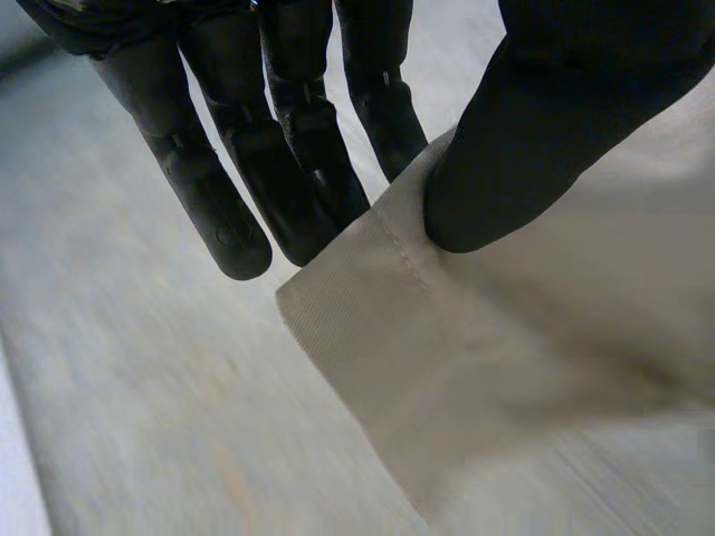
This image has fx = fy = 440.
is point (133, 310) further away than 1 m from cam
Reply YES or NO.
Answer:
NO.
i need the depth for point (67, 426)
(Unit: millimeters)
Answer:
Approx. 611 mm.
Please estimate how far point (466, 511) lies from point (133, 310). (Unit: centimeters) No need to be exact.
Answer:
Approx. 55 cm.
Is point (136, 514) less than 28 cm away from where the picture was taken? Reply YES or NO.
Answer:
NO.
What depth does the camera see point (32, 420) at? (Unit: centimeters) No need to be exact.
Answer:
Approx. 62 cm.
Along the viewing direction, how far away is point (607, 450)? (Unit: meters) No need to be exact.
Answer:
Approx. 0.51 m.
